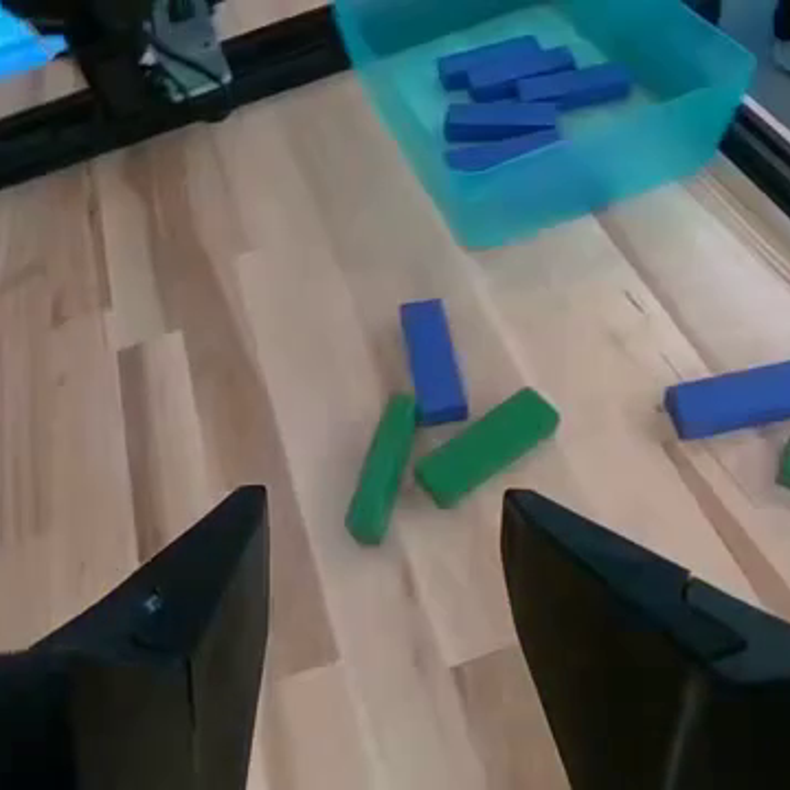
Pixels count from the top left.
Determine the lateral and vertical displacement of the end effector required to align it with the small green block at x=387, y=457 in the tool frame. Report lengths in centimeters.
1 to the right / 10 down
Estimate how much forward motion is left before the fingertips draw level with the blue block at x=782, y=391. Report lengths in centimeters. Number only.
22
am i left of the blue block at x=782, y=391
yes
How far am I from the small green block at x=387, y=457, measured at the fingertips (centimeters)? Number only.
25
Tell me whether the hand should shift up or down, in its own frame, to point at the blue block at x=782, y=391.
down
